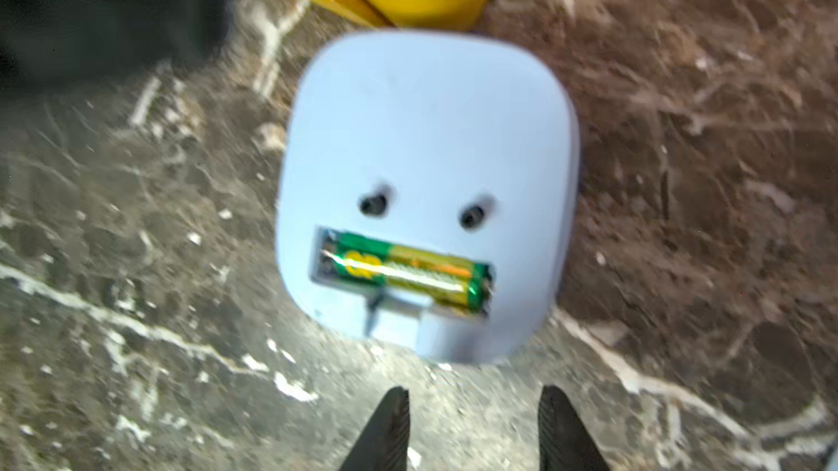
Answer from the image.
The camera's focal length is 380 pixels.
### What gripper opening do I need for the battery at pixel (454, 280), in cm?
1.2 centimeters

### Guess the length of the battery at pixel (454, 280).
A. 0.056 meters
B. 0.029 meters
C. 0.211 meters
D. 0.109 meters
A.

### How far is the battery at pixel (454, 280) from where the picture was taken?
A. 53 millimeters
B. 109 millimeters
B.

